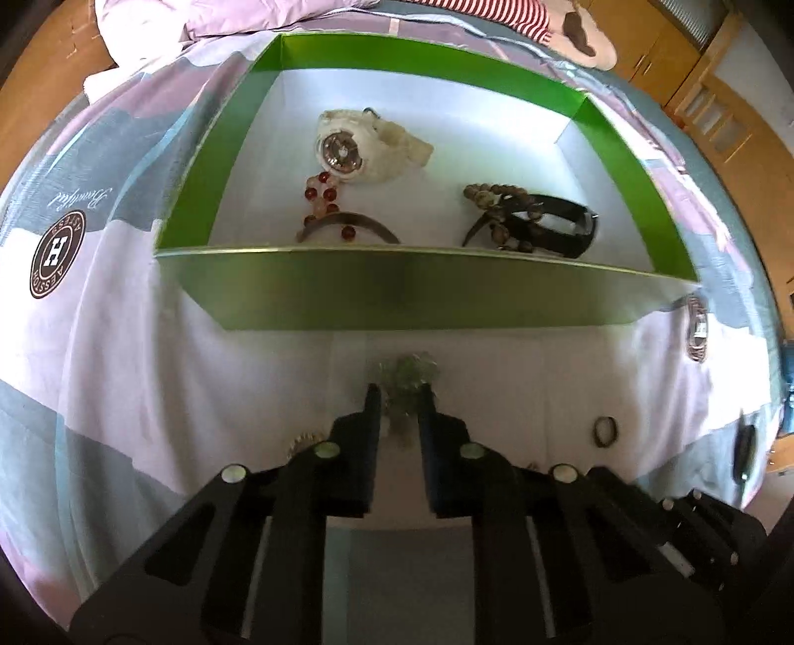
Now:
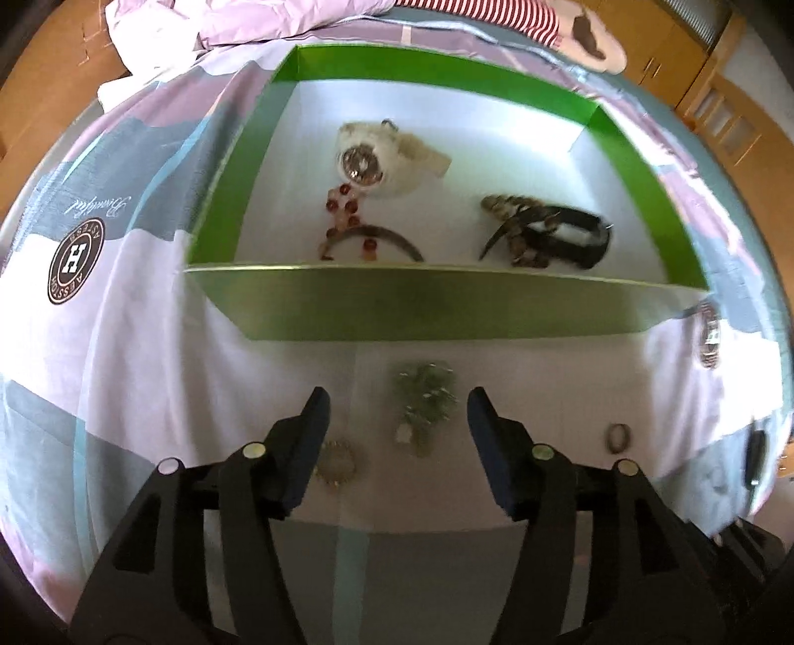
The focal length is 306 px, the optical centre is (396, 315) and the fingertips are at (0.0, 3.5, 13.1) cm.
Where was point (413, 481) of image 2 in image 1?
[394, 476]
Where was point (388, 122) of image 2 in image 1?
[370, 110]
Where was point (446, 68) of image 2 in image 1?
[432, 58]
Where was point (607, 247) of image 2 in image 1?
[592, 237]
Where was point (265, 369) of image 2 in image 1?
[240, 361]
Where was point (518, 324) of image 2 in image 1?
[500, 313]
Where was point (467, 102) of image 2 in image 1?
[453, 93]
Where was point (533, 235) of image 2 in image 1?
[516, 224]
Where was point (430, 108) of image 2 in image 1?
[415, 98]
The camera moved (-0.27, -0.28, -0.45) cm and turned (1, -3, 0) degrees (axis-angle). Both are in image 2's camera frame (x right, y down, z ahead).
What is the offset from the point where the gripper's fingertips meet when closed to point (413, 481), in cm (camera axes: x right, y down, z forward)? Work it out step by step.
Same point in image 1: (394, 476)
Lens distortion: too large to triangulate
Estimated depth ~ 12.7 cm
Right of the camera ~ 0.8 cm
Down from the camera ~ 7.7 cm
From the fingertips = (right, down, depth) - fingertips = (0.8, 7.7, 12.7) - (0.0, 3.5, 13.1) = (0.8, 4.2, -0.4) cm
Would closing now pinch that exact spot? no
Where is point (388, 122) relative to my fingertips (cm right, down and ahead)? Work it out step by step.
Same point in image 1: (370, 110)
Lens distortion: too large to triangulate
Estimated depth ~ 18.9 cm
Right of the camera ~ -0.6 cm
Down from the camera ~ -14.0 cm
From the fingertips = (right, down, depth) - fingertips = (-0.6, -14.0, 18.9) - (0.0, 3.5, 13.1) = (-0.6, -17.5, 5.8) cm
Would closing now pinch that exact spot? no
